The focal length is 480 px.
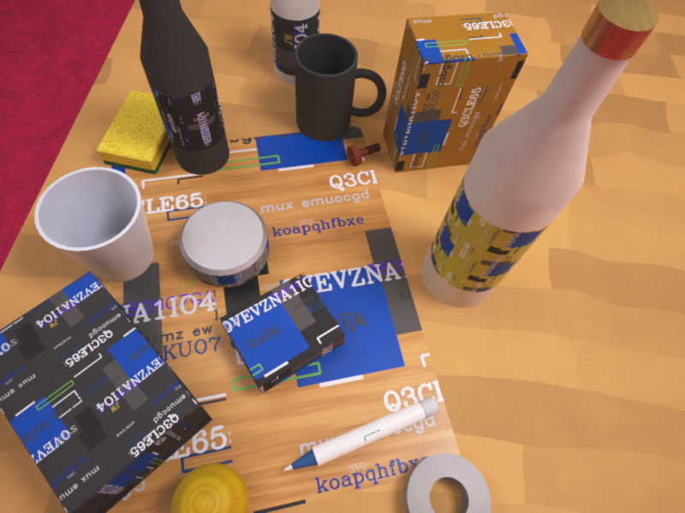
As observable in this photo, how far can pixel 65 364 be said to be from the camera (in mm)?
368

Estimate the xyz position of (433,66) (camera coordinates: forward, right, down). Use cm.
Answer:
(42.7, 8.1, -17.0)

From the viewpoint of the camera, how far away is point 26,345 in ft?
1.223

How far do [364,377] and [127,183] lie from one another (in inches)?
10.96

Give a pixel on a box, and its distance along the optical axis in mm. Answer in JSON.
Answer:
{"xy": [449, 87], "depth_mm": 454}

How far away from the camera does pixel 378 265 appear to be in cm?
50.1

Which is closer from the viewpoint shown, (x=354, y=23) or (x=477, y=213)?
(x=477, y=213)

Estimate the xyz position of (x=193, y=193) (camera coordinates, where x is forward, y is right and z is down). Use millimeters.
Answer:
(526, -164, -69)

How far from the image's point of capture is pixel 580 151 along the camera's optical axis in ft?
0.989

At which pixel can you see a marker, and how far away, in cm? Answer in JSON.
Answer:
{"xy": [366, 433], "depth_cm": 40.7}

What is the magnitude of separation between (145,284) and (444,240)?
293 mm

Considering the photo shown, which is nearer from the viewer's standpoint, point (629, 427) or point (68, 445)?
point (68, 445)

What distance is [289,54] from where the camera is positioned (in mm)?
574

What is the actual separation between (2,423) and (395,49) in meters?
0.616

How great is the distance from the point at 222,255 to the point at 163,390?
0.139 m

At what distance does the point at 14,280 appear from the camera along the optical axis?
18.33 inches

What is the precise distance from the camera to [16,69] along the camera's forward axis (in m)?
1.583

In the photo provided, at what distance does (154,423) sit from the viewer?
0.353m

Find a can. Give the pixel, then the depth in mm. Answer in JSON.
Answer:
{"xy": [224, 244], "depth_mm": 460}

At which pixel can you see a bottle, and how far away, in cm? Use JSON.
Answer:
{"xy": [532, 162], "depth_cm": 30.5}
